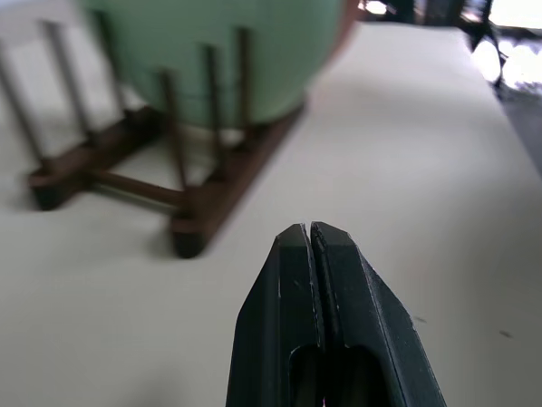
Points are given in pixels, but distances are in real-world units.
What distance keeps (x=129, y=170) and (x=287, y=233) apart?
0.665 ft

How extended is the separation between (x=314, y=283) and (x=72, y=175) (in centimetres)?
21.5

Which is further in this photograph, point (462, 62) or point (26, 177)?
point (462, 62)

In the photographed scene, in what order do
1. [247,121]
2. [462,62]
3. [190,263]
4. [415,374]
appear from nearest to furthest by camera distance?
[415,374] → [190,263] → [247,121] → [462,62]

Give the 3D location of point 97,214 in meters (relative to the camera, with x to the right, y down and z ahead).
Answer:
(-0.107, 0.007, 0.220)

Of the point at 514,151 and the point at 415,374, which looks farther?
the point at 514,151

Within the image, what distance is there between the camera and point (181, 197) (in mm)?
192

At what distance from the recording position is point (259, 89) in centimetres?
23.2

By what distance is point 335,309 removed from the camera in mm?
64

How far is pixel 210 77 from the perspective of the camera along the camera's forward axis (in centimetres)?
18.9

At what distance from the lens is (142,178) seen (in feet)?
0.82

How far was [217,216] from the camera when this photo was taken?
205mm

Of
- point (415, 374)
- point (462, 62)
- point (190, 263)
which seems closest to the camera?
point (415, 374)

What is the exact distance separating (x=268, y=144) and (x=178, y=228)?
11.3 cm

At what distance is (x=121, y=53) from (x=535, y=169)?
0.32 m

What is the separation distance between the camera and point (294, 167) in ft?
0.89

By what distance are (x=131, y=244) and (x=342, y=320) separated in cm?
16.6

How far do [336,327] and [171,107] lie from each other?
135 mm

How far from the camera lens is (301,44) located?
0.692ft

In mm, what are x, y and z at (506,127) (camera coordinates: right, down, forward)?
(223, -73, 334)

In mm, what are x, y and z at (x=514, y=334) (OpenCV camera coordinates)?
(113, 61, 163)

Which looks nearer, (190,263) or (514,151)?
(190,263)

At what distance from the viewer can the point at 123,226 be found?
0.699 ft
